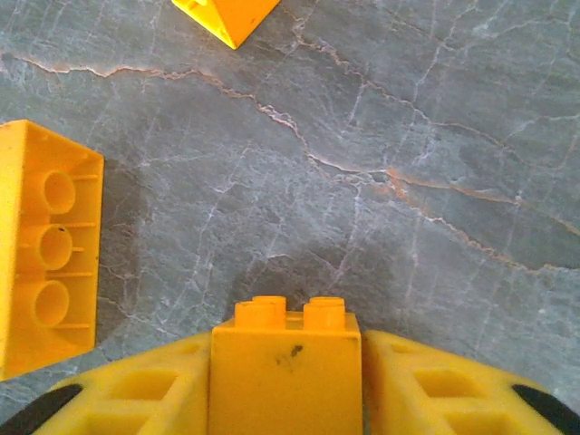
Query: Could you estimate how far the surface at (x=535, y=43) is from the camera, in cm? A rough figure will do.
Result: about 11 cm
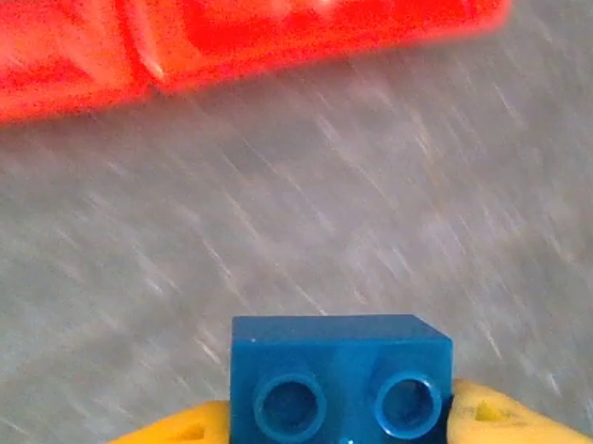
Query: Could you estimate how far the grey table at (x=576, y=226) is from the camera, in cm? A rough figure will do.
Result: about 21 cm
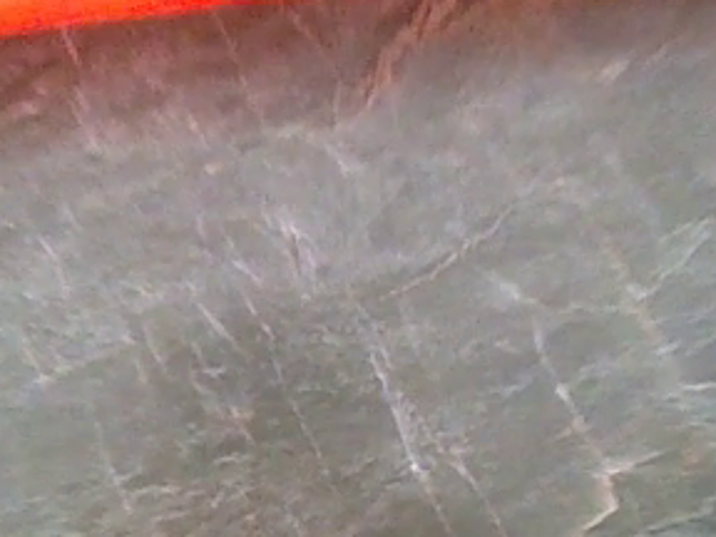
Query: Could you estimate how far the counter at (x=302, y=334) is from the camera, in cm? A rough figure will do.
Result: about 13 cm
